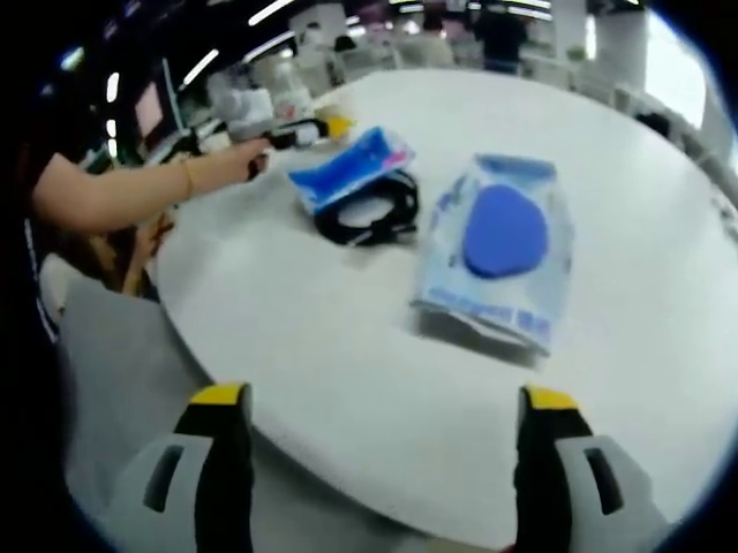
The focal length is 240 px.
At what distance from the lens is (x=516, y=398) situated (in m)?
0.13

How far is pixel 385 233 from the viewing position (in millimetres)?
211

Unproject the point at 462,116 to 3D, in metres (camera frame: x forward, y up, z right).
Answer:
(0.360, 0.303, 0.155)

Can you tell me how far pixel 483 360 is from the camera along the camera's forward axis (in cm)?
14.9

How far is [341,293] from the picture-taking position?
202 mm

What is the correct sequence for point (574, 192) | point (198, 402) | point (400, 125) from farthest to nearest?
1. point (400, 125)
2. point (574, 192)
3. point (198, 402)

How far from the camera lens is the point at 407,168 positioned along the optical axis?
283mm

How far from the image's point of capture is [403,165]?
24.0 centimetres

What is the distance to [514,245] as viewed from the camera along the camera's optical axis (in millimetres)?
176

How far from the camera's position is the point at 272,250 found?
252mm

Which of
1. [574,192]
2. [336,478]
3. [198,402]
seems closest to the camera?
[198,402]

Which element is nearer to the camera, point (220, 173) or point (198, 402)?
point (198, 402)

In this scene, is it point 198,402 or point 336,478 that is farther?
point 336,478

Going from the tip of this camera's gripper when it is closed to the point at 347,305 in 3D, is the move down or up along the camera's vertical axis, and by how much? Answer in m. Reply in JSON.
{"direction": "up", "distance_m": 0.035}

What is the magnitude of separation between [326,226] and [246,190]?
23.5 centimetres

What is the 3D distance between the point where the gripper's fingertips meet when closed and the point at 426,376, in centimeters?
3.3

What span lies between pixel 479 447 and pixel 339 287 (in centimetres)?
16.3

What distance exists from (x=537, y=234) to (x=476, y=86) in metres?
0.61

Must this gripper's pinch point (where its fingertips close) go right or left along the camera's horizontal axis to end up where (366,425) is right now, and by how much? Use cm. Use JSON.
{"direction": "left", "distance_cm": 2.0}

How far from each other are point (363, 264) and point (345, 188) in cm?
8.4

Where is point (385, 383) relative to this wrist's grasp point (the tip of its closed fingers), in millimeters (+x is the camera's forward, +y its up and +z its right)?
(28, -13, -7)

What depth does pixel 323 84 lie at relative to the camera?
2360 mm

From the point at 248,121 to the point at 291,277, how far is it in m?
0.21

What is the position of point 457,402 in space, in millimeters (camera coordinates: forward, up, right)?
(138, -78, 50)

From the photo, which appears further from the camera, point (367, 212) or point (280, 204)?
point (280, 204)

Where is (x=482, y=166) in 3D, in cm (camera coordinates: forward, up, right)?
(23.8, 12.9, 11.7)

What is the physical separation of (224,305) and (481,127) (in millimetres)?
452
